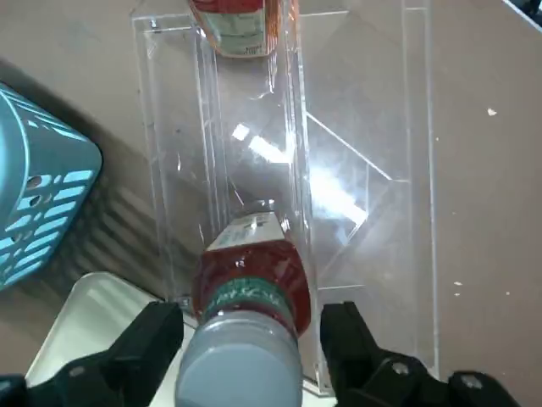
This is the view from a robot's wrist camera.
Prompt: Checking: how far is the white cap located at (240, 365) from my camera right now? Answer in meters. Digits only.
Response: 0.095

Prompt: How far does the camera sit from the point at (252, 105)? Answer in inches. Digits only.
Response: 14.1

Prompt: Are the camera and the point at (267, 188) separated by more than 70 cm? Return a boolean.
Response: false

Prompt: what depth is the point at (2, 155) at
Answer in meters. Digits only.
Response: 0.186

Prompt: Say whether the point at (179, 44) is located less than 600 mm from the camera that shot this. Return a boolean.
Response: true

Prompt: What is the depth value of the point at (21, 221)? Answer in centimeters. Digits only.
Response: 25.7

